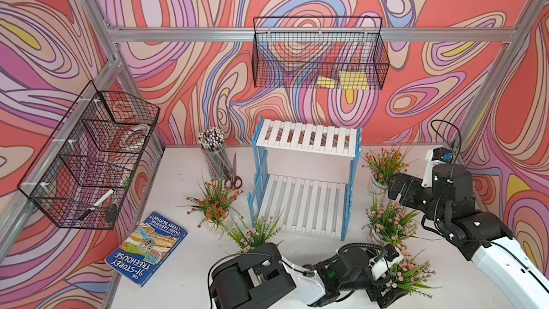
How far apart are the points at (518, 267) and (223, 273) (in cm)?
47.1
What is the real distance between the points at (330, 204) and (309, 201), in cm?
7.3
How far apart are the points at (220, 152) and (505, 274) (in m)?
0.826
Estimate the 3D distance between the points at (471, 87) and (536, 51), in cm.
22.6
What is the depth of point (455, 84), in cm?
107.7
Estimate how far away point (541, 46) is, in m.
0.848
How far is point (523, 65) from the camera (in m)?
0.928
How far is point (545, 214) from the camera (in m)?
0.825
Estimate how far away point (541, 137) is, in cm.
84.2
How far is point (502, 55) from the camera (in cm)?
97.0
